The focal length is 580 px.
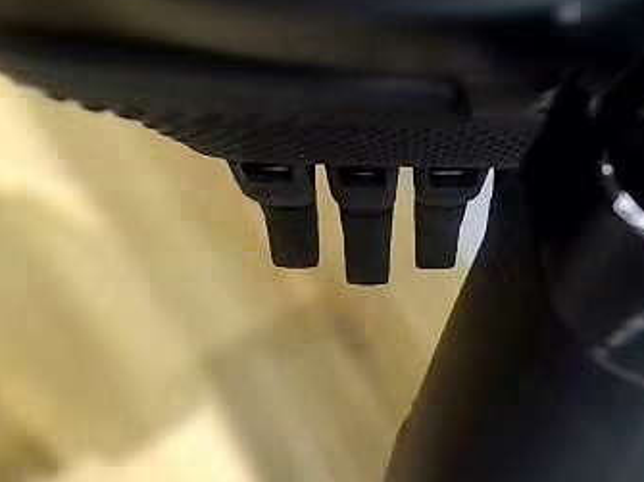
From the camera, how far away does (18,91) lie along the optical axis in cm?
19.1

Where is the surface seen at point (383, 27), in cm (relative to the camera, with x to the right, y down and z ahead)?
(0.5, -1.8, 5.0)

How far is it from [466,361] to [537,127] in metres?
0.027

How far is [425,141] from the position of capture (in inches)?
2.88

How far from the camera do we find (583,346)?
0.155 feet

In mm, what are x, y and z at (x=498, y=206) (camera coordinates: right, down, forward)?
(18, -4, 57)

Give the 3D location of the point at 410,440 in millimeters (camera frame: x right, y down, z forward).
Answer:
(11, 25, 72)

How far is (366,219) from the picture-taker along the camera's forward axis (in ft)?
0.516

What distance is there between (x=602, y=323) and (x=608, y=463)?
1.4cm

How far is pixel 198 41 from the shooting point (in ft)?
0.182

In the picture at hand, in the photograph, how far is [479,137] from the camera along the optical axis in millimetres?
70

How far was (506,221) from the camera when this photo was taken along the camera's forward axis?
5.5 centimetres

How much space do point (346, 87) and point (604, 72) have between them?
0.024 meters

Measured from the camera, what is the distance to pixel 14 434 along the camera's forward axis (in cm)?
13.9

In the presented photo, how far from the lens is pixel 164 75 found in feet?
0.202

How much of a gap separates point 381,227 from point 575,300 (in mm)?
116

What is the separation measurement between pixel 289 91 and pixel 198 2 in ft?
0.041

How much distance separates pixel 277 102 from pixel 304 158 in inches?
0.94
